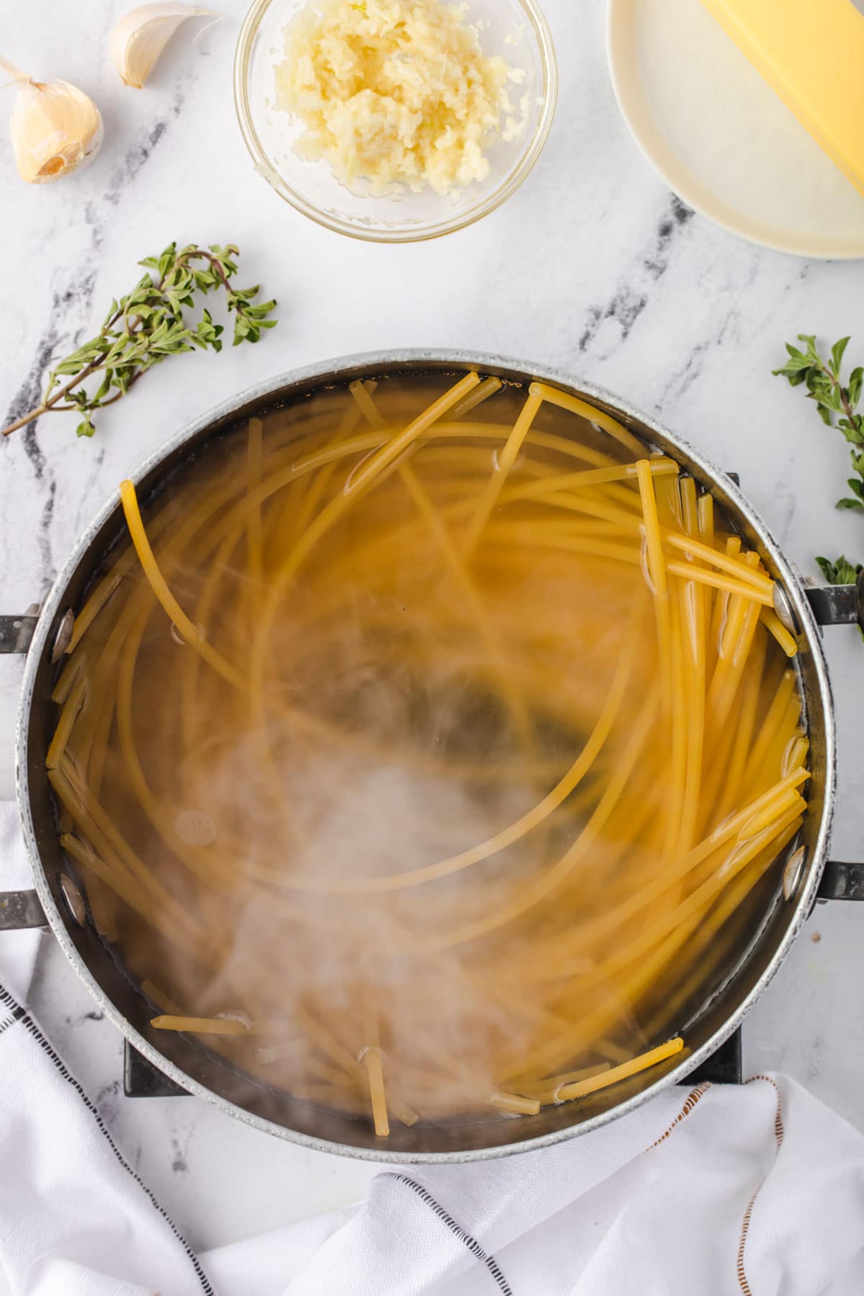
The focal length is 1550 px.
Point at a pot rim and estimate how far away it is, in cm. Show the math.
Position in the image: (333, 374)
Edge pixels: (249, 1125), (605, 393)
Span in pixels = √((605 − 249)² + (1125 − 393)²) = 814 px
Real span ≈ 26.0 cm
Distance = focal length × real span / span in pixels = 1550 × 26.0 / 814 = 49.5 cm
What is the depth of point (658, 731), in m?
0.53
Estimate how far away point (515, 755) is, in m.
0.53
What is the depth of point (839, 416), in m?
0.57
